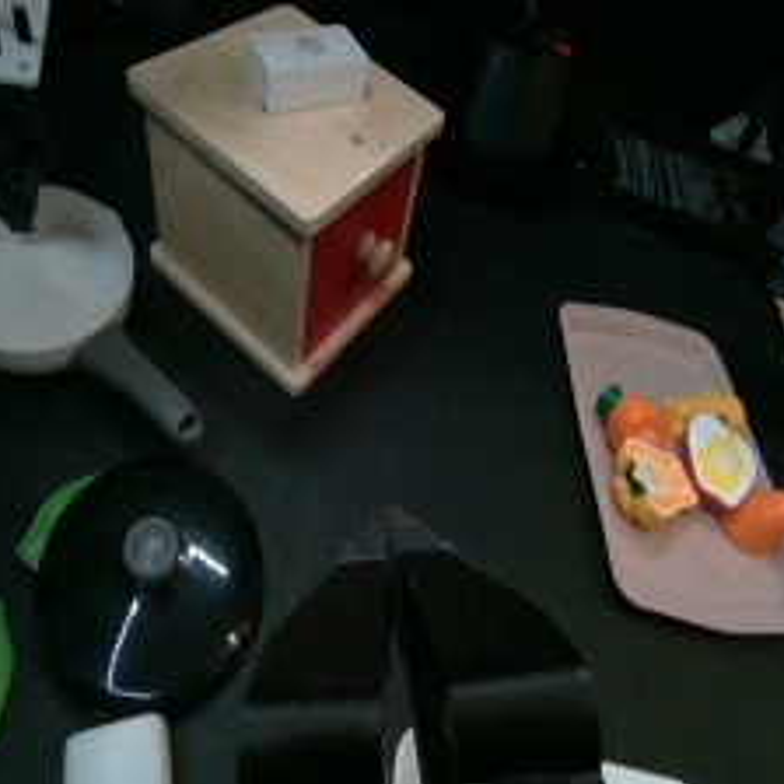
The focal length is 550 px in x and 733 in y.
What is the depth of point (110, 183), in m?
0.478
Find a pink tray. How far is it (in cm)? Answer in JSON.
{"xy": [684, 579], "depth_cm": 39.1}
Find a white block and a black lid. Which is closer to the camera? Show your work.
White block: at (295, 61), depth ≈ 36.1 cm
Black lid: at (148, 579), depth ≈ 28.0 cm
Depths: 28.0 < 36.1
Closer: black lid
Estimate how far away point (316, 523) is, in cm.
36.1
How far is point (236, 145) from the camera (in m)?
0.344
